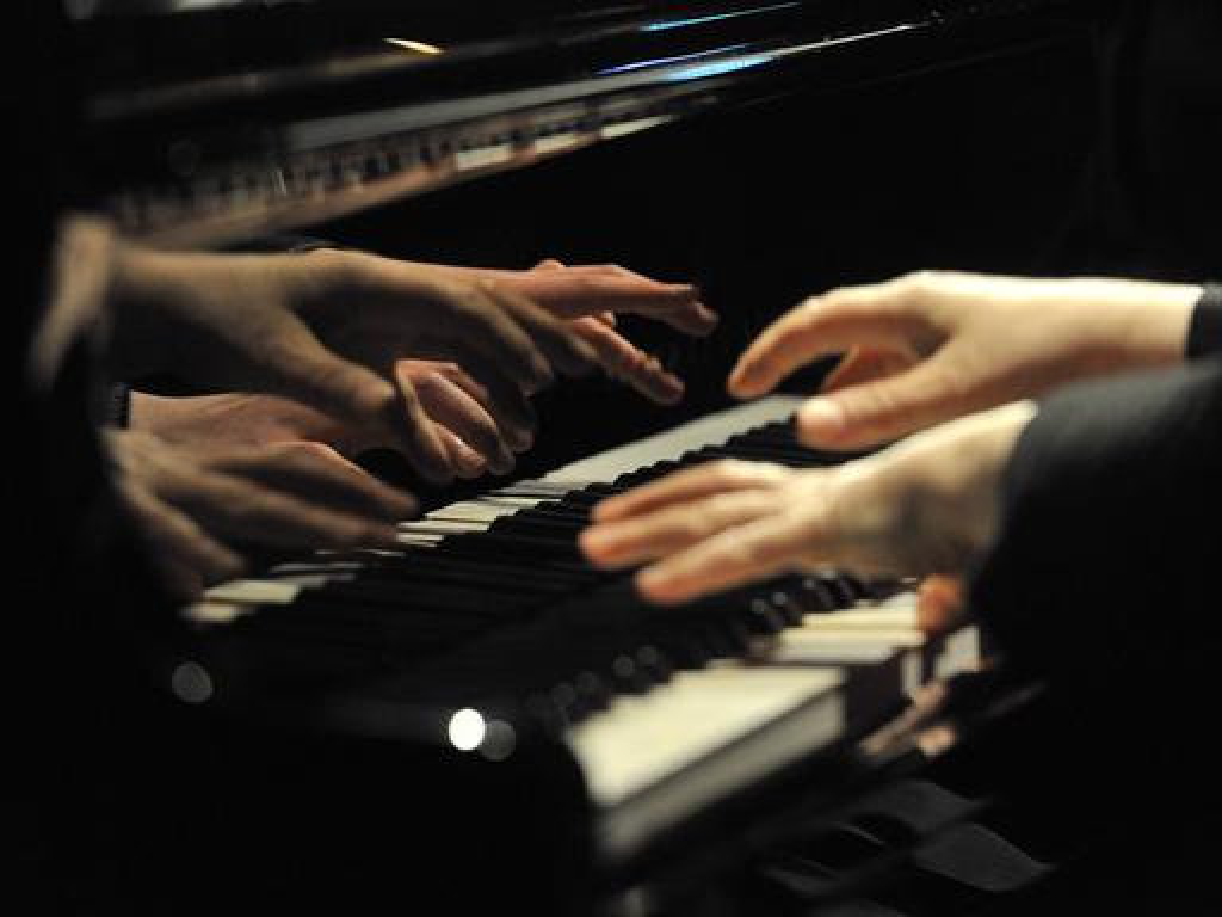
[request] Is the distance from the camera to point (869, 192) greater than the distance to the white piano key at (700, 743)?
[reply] yes
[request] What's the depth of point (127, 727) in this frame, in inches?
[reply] roughly 60.6 inches
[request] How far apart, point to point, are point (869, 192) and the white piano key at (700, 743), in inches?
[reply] roughly 25.1 inches
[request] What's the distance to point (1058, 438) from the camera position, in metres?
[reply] roughly 1.578 metres
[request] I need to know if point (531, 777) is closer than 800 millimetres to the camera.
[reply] no
